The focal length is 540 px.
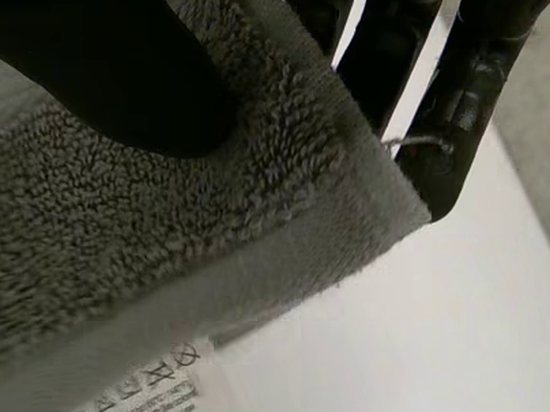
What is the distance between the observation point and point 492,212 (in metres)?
0.534

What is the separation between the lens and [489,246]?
0.508 m

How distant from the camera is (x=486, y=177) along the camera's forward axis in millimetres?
556

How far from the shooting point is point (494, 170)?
1.885 ft

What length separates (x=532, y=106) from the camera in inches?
23.39
